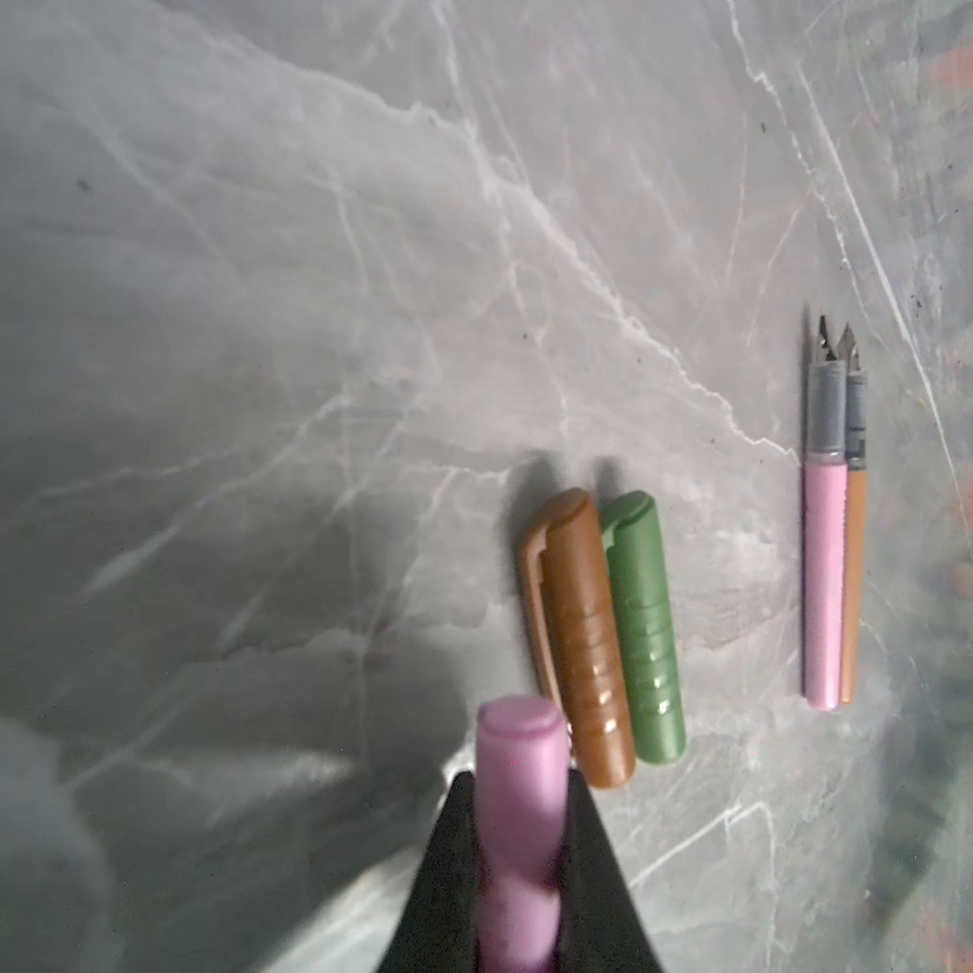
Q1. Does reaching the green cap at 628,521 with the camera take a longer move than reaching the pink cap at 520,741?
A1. Yes.

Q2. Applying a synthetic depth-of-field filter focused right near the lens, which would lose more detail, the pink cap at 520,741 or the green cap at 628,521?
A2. The green cap.

